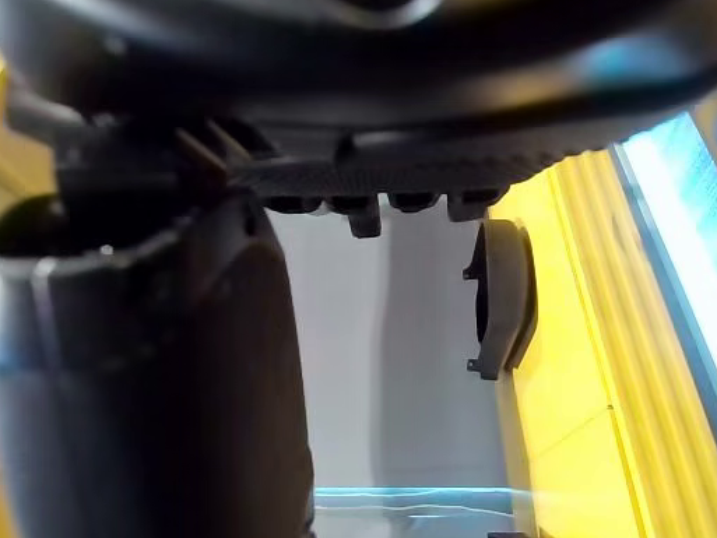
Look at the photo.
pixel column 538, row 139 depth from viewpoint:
6 centimeters.
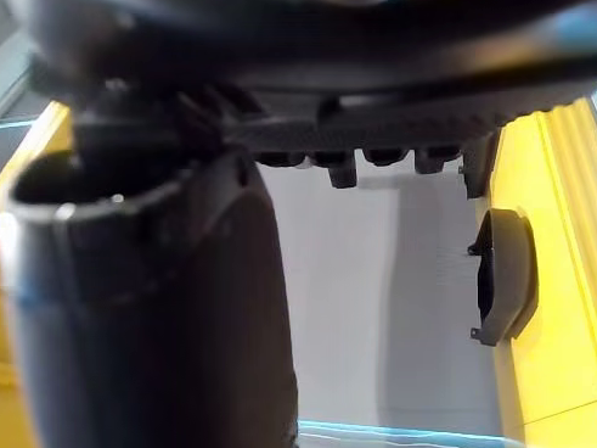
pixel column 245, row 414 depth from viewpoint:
6 centimeters.
